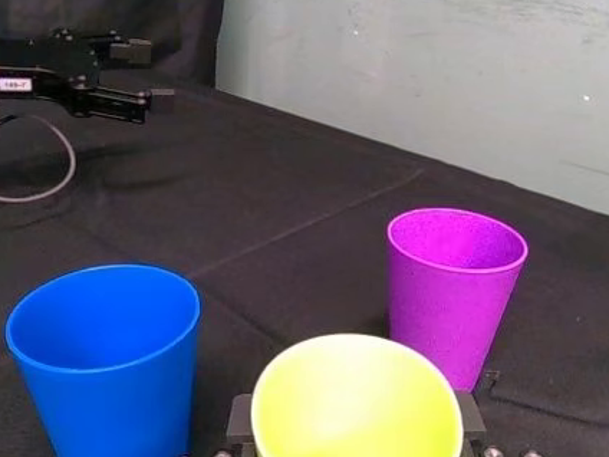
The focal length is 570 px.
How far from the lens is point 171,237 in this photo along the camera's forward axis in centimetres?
41.8

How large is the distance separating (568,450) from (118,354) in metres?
0.204

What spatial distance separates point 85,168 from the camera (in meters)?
0.528

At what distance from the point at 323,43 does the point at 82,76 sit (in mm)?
666

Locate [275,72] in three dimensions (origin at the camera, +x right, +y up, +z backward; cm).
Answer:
(-5.8, 30.8, -112.7)

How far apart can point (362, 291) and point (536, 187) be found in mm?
534

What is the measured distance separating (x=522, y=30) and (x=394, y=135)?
0.884 ft

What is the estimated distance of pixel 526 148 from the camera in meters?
0.794

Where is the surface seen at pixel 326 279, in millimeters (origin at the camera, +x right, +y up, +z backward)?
(15, -34, -376)

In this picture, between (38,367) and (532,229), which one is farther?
(532,229)

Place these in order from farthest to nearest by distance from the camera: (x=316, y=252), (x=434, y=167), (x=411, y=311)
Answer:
(x=434, y=167)
(x=316, y=252)
(x=411, y=311)

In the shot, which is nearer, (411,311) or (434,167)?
(411,311)

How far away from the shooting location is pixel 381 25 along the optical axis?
3.002 feet

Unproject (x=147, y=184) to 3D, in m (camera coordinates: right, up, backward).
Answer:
(-0.139, 0.039, -0.505)

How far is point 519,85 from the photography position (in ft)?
2.553

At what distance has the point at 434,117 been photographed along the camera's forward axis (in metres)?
0.891

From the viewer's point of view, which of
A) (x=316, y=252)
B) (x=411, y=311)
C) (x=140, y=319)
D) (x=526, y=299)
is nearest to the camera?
(x=140, y=319)

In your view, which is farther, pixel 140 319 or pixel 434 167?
pixel 434 167

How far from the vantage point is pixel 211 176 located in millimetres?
530

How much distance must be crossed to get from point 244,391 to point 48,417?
107 millimetres

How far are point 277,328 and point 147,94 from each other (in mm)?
218

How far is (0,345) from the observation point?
300 millimetres

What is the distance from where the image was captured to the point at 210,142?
24.25 inches
